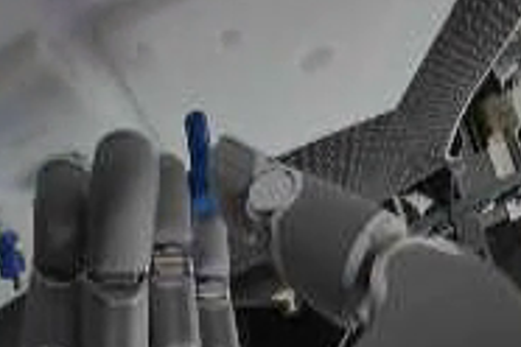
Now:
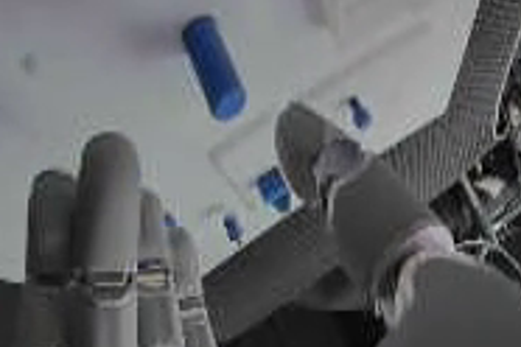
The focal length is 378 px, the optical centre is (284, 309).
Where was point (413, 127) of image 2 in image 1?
[344, 123]
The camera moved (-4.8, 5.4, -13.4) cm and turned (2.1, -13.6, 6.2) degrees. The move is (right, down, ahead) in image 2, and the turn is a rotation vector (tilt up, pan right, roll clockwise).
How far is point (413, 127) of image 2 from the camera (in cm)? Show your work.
Match in image 1: (344, 123)
Lens distortion: too large to triangulate
Depth by eye ≈ 37.3 cm
